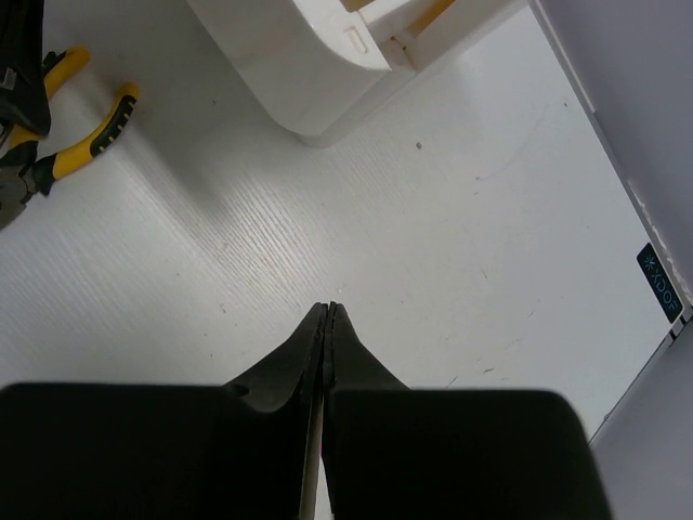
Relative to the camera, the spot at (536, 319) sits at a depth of 45.5 cm.
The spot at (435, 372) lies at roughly 40.6 cm from the camera.
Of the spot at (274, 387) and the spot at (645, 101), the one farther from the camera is the spot at (645, 101).
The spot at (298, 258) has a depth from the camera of 35.7 cm.
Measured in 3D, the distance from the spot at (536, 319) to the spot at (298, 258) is 27.1 cm.
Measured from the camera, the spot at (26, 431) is 3.1 cm away.
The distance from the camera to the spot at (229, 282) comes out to 33.6 cm.
